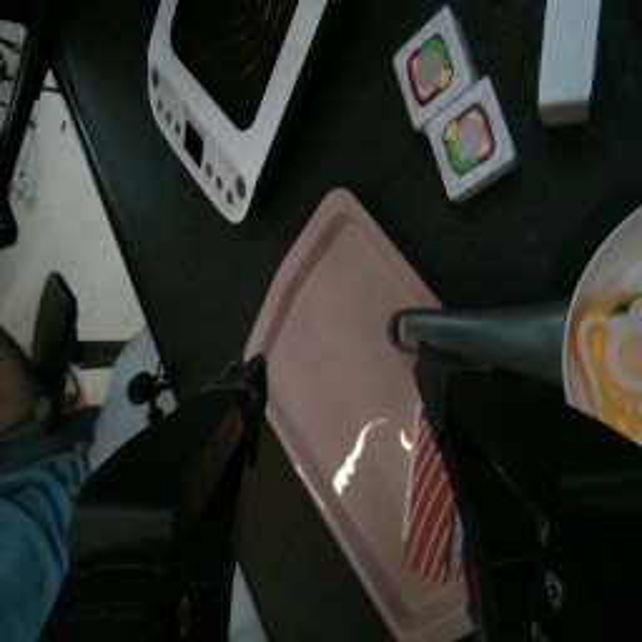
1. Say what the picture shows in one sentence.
The picture shows a black gripper over a dark table with a pink tray, a pan, a white-framed cooktop and a few small boxes.
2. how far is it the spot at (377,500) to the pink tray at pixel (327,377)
3.1 in
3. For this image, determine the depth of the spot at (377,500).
11.5 in
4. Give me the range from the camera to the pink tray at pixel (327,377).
12.2 in
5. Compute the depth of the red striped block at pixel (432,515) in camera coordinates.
9.0 in
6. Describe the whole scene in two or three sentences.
A dark tabletop holds a pink tray with a red and white striped item on it, and a pan with a dark handle sits to the right. Farther back are a white-framed cooktop with buttons, two small boxes with colorful pictures, and a pale block. Black gripper fingers reach in from the bottom, and part of a person in blue clothing is visible at the lower left.
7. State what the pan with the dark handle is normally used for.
Cooking or frying food.
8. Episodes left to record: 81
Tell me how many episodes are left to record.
There are 81 episodes left to record.
